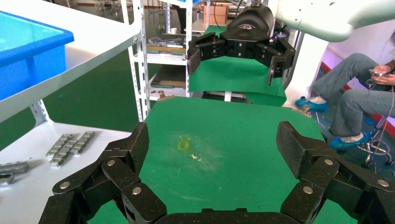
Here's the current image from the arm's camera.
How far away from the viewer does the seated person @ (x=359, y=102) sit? 1.453 m.
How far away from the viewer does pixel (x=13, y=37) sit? 0.355 m.
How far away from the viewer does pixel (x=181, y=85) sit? 1.750 m.
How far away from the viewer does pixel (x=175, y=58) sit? 1.625 m.
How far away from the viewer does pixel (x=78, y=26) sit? 0.554 m.
